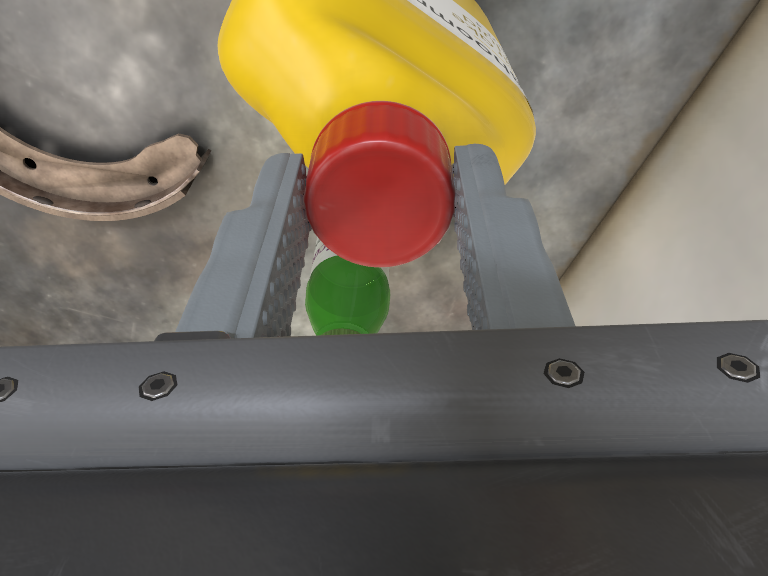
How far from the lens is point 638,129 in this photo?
372 mm

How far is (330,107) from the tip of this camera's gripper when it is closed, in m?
0.027

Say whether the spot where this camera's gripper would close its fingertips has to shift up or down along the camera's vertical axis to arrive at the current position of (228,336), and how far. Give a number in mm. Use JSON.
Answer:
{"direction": "down", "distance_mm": 37}

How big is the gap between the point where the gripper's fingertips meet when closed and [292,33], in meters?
0.054

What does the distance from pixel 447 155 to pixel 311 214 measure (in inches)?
1.52

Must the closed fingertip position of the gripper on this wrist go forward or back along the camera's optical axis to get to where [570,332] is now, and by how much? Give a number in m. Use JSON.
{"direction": "back", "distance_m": 0.084}

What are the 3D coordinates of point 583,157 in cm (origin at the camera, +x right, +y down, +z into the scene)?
(13.1, -8.5, 38.5)

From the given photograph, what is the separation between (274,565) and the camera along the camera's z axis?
0.178 ft

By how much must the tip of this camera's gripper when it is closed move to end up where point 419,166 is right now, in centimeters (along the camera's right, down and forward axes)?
(0.9, 0.0, -2.0)

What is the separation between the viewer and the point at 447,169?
146 mm

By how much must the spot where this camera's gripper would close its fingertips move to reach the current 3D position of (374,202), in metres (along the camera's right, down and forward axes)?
(-0.001, 0.008, -0.013)

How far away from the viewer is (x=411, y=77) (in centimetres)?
16.6

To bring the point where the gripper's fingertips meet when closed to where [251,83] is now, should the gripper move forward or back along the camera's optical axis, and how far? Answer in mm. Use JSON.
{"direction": "forward", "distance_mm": 25}

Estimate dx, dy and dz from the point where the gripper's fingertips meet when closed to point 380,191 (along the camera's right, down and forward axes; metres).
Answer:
(0.000, 0.005, -0.015)

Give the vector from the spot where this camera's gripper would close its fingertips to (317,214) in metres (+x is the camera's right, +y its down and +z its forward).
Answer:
(-0.016, 0.010, -0.011)

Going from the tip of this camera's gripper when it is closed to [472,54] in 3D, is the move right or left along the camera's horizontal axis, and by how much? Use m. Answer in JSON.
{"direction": "right", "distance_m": 0.031}

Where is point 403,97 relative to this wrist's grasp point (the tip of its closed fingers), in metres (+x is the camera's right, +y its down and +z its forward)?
(0.006, -0.024, 0.001)

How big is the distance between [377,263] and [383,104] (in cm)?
4.2

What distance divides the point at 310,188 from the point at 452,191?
3.5 centimetres

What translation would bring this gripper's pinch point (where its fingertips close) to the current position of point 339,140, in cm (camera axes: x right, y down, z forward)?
(-1.0, -0.7, -1.9)
